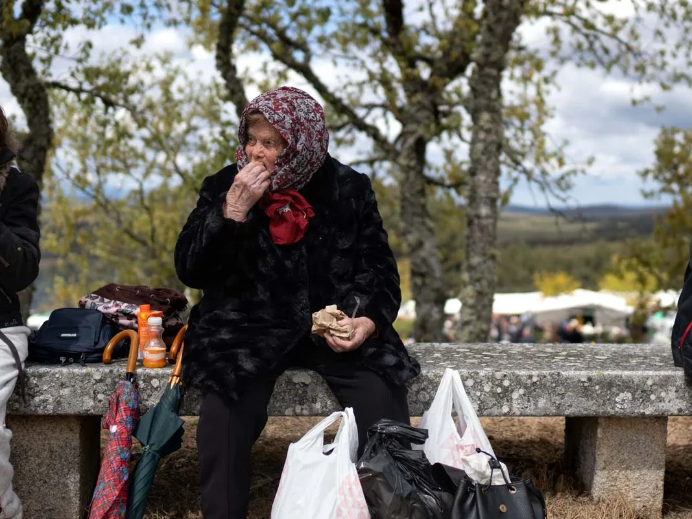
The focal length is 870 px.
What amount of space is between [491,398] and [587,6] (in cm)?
905

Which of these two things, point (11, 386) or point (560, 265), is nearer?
point (11, 386)

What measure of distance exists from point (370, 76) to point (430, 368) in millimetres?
8903

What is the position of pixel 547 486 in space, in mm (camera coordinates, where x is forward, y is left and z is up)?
(3691, -864, -974)

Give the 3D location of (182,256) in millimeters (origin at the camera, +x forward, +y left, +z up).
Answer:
(3156, 582, 10)

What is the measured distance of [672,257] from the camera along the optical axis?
60.3 ft

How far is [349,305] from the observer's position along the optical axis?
10.6 feet

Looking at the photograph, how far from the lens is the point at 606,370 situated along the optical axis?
133 inches

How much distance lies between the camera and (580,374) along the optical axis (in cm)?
333

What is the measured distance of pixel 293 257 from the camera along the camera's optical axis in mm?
3234

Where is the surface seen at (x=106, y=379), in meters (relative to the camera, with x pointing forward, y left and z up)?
(3.26, 0.88, -0.44)

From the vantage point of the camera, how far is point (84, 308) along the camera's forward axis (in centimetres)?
364

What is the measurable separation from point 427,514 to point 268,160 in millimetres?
1367

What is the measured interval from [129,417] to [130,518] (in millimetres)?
361

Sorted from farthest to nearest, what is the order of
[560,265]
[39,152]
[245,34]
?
[560,265]
[245,34]
[39,152]

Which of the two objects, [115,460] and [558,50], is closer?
[115,460]

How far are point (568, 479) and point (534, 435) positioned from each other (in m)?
0.84

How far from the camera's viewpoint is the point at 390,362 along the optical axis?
3.20m

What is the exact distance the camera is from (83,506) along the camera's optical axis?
11.2 feet

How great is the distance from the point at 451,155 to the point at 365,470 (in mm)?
11457

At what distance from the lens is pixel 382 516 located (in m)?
2.56

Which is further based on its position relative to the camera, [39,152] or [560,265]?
[560,265]

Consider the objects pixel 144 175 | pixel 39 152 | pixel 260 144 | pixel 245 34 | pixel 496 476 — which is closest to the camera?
pixel 496 476
